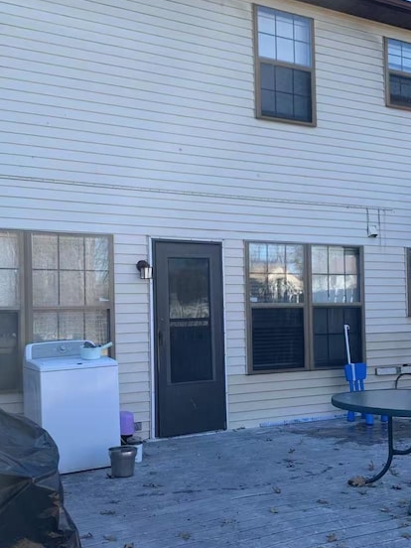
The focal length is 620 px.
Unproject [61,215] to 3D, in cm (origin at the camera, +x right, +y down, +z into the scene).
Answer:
(-136, -54, 581)

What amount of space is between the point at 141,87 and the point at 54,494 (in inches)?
200

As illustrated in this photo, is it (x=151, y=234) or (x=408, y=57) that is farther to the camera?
(x=408, y=57)

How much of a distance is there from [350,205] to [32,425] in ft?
20.0

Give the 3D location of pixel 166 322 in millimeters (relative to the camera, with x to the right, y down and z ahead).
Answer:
(-403, 494, 6319)

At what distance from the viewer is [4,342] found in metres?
5.43

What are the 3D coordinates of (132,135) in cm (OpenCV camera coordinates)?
(-74, -139, 627)

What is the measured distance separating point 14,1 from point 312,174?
3743 mm

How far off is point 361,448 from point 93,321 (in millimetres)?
2846

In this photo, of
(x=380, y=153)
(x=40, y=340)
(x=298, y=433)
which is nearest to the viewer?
(x=40, y=340)

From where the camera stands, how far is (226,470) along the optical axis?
5134 millimetres

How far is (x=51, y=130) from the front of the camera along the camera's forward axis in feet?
19.1

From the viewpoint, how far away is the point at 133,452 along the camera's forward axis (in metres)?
5.03

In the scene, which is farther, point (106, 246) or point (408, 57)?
point (408, 57)

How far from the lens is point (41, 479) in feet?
6.46

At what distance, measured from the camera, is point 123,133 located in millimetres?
6224

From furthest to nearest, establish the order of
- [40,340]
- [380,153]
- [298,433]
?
1. [380,153]
2. [298,433]
3. [40,340]

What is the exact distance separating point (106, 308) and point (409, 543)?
3.49 m

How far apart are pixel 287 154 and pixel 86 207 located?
2599 millimetres

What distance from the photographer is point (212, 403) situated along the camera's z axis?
6.59 metres

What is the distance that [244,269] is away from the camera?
22.7 feet

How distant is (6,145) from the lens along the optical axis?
18.3 feet
